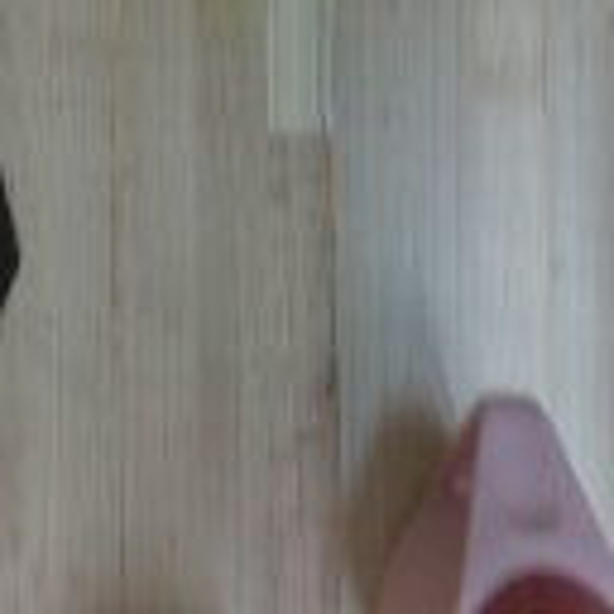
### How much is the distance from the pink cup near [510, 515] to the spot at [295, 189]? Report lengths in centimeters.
14.3 centimeters

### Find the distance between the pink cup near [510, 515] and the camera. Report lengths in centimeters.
17.9 centimeters

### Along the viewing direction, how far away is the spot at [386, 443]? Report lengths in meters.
0.270 meters

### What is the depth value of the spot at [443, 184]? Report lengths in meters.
0.273 meters

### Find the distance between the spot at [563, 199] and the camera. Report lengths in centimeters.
27.4 centimeters

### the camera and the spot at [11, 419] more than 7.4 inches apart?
yep

